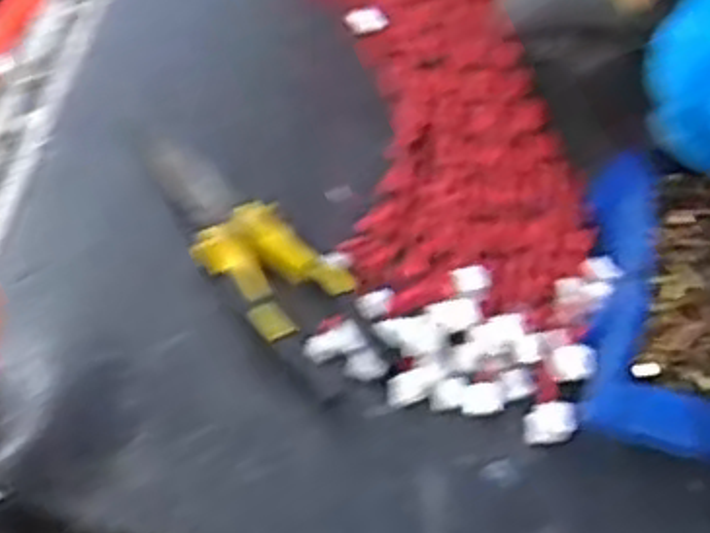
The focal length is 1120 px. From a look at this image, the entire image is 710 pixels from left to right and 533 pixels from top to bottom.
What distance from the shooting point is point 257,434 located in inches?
20.55

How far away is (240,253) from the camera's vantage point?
22.11 inches

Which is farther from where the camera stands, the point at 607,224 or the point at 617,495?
the point at 607,224

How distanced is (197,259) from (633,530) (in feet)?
0.812

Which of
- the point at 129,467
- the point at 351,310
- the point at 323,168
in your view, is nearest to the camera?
the point at 129,467

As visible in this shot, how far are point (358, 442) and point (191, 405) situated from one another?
0.265 ft

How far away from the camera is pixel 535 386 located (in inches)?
22.18

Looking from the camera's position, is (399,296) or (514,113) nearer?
(399,296)

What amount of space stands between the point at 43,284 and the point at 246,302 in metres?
0.123

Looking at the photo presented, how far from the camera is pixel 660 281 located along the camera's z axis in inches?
21.93

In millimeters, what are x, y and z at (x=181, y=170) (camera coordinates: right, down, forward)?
(-93, -52, 600)

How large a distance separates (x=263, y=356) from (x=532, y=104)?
0.755 feet

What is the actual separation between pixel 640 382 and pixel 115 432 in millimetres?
248

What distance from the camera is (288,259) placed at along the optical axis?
56.7cm

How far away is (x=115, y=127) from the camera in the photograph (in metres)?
0.616

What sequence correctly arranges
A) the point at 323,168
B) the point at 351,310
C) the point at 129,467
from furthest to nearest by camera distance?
the point at 323,168 > the point at 351,310 > the point at 129,467

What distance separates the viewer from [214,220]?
574 millimetres

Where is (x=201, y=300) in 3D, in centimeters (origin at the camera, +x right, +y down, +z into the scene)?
(-7.7, 1.7, 56.1)

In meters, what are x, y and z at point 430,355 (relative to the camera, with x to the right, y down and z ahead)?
(0.037, 0.043, 0.550)

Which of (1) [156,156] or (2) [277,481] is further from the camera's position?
(1) [156,156]

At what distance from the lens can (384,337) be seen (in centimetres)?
55.3

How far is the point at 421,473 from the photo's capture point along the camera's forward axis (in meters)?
0.534

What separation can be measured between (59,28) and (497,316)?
305mm
